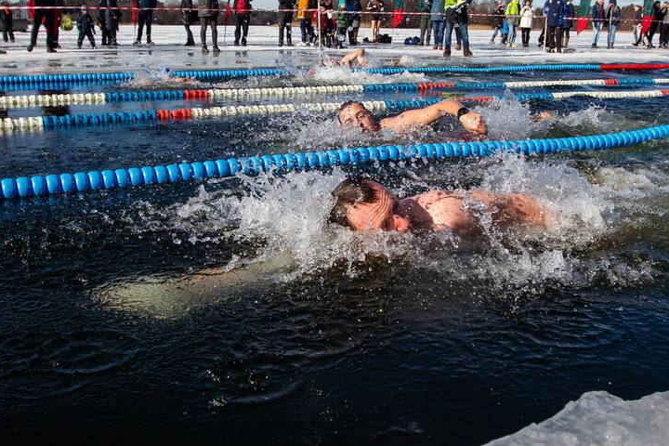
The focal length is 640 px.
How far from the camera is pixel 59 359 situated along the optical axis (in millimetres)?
2512

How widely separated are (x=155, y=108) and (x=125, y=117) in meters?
0.93

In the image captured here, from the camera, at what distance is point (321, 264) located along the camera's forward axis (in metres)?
3.42

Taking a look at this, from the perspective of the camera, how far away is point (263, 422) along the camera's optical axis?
6.94 ft

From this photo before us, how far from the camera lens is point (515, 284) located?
319 centimetres

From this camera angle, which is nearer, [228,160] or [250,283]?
[250,283]

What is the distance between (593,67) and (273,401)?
14029mm

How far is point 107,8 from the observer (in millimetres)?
16398

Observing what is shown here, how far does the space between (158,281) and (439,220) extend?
1568 millimetres

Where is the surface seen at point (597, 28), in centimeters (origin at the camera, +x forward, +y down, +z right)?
(2128, -660, 893)

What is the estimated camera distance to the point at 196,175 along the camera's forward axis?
17.4 ft

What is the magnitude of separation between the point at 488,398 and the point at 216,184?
11.0 ft

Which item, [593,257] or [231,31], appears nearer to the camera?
[593,257]

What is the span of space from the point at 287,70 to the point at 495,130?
5.67 m

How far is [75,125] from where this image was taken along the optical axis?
23.7ft

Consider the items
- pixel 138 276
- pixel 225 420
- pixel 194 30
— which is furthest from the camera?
pixel 194 30

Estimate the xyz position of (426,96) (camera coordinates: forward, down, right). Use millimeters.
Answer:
(9905, -1981, 1429)

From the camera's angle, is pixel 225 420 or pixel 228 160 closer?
pixel 225 420

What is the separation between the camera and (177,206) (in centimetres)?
452

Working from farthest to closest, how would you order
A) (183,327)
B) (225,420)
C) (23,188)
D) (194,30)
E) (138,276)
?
(194,30)
(23,188)
(138,276)
(183,327)
(225,420)

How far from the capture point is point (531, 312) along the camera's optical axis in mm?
2901

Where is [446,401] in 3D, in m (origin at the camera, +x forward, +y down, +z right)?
(2.22, 0.61, 0.39)

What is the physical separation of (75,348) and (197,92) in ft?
23.3
